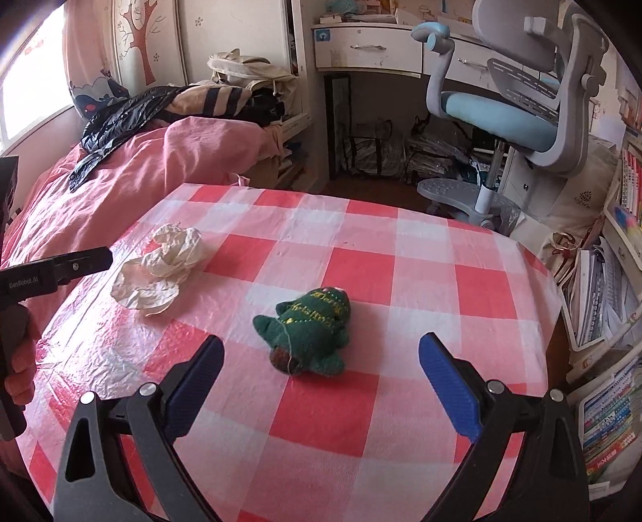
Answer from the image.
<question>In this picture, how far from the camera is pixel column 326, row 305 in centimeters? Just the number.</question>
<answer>15.8</answer>
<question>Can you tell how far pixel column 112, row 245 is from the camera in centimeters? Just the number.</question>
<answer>25.6</answer>
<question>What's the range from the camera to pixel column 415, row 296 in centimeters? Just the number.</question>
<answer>18.4</answer>
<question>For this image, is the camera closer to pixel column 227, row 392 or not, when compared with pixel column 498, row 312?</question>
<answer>Yes.</answer>
